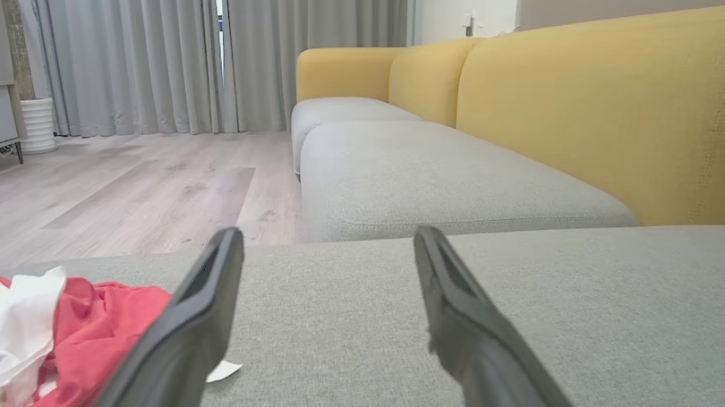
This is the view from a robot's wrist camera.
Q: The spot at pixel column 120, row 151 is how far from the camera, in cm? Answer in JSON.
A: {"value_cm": 284.1}
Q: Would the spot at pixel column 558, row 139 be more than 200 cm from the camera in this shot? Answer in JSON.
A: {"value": false}
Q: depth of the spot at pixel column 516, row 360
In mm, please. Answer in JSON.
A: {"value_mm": 74}
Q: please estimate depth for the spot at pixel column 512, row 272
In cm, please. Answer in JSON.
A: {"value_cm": 43.5}
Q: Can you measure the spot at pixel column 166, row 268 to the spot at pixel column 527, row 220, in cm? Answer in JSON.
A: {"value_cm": 58.2}
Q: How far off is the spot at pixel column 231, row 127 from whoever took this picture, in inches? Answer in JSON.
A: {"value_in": 142.9}
